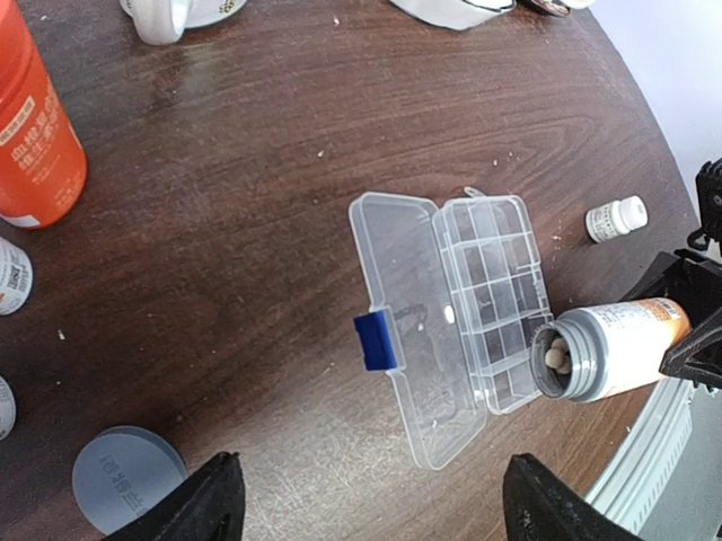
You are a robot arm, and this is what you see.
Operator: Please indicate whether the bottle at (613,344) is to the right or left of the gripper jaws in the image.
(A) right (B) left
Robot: (A) right
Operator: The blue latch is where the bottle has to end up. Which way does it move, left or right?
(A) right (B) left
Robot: (B) left
